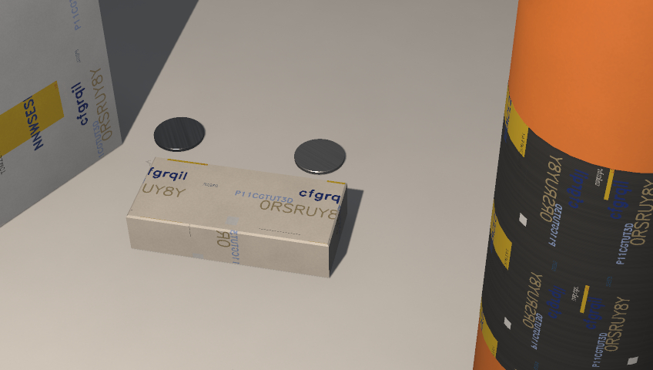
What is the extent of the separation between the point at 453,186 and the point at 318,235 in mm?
86

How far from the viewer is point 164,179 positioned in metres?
0.527

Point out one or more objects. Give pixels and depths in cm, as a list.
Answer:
- box (239, 216): 50.8 cm

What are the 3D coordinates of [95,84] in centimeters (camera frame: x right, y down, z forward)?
(-10.8, -4.7, 54.2)

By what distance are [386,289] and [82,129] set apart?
0.165m

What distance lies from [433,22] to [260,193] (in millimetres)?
187

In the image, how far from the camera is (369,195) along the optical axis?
549 millimetres

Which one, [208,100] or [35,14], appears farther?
[208,100]

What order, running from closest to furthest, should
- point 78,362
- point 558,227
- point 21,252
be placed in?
point 558,227 < point 78,362 < point 21,252

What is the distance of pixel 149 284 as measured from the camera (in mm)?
508

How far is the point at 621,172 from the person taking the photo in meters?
0.337

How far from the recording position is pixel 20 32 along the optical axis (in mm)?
491

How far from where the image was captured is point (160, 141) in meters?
0.576

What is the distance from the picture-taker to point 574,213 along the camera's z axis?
35.4cm

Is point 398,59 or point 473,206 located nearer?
point 473,206

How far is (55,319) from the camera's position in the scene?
19.42 inches

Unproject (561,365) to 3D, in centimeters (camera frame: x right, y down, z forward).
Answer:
(8.1, 6.2, 40.0)

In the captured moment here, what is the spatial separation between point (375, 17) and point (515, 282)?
0.297 metres
